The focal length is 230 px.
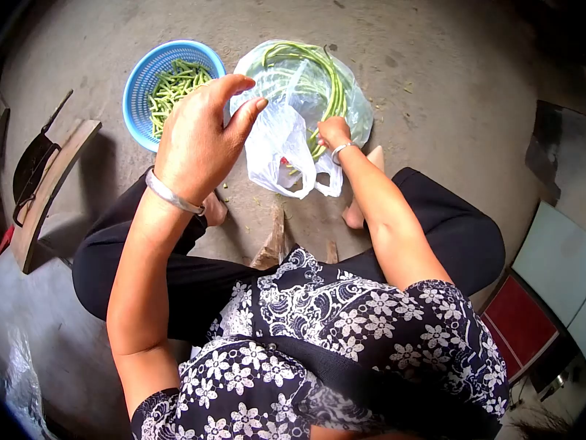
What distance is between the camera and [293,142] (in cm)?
42.8

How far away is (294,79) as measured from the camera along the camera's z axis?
0.444 metres

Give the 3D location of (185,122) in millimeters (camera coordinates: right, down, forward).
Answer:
(-77, -69, 136)

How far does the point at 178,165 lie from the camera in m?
0.138

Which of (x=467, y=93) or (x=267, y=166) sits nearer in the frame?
(x=267, y=166)

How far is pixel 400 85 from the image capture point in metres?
0.519

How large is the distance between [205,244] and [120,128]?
0.459m

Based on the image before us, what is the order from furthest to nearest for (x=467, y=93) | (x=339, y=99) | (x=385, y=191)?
(x=467, y=93) > (x=339, y=99) > (x=385, y=191)

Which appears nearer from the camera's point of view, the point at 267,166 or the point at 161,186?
the point at 161,186

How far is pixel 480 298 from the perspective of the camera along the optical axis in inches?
43.34

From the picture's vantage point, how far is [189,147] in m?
0.138

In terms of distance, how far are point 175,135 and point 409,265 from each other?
0.262 m

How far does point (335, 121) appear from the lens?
0.430 meters

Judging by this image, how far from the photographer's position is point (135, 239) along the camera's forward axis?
5.69 inches

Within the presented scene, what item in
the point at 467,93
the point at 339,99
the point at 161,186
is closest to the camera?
the point at 161,186

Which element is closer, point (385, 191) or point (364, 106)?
point (385, 191)

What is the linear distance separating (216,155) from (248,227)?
52.5cm

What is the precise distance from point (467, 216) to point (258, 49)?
1.867ft

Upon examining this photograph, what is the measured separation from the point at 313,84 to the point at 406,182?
0.312m

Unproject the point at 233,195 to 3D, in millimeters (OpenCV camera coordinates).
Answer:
(-169, -70, 616)

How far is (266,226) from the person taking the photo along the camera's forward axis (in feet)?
2.206

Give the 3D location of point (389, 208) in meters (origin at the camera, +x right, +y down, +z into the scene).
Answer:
(0.133, -0.016, 0.289)

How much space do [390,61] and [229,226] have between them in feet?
2.246
